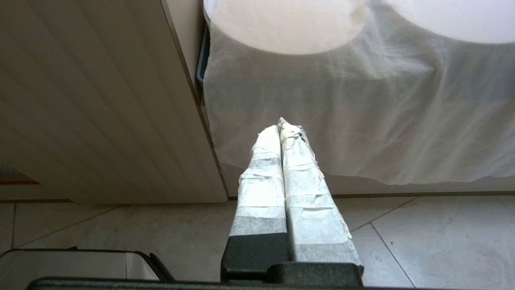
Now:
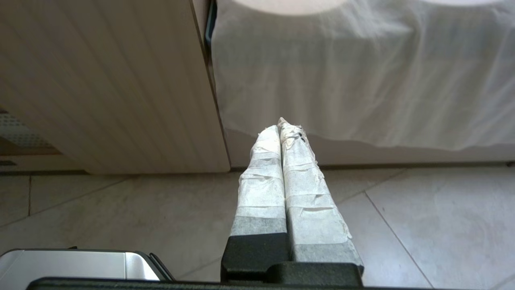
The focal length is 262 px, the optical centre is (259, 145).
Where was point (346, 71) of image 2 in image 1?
[356, 111]
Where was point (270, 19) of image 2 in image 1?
[271, 59]
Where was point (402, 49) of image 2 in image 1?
[420, 89]
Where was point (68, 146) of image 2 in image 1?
[51, 179]
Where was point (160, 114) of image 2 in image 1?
[149, 152]
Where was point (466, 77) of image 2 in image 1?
[489, 117]
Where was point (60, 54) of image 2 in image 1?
[31, 97]
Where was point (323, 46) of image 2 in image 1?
[331, 87]
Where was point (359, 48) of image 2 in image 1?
[371, 89]
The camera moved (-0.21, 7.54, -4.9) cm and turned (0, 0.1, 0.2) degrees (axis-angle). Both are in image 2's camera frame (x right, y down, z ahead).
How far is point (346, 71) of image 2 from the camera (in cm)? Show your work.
Same point in image 1: (356, 111)
Lens distortion: small
With the camera's turn undone = (356, 111) rotated by (0, -0.1, -0.2) degrees = (355, 111)
Disparity in y = 111 - 71 = 40 px
Pixels from centre = 111 - 145 = -34 px
Depth = (focal length · move down - pixels from centre · move ahead) / disparity = (262 · 7.54 - (-34) · (-4.9)) / 40 = (1975.48 - 166.6) / 40 = 1808.88 / 40 = 45.2 cm
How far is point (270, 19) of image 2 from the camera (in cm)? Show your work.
Same point in image 1: (271, 59)
Lens distortion: small
With the camera's turn undone = (271, 59) rotated by (0, -0.1, -0.2) degrees = (270, 59)
Disparity in y = 59 - 19 = 40 px
Pixels from centre = 59 - 145 = -86 px
Depth = (focal length · move down - pixels from centre · move ahead) / disparity = (262 · 7.54 - (-86) · (-4.9)) / 40 = (1975.48 - 421.4) / 40 = 1554.08 / 40 = 38.9 cm
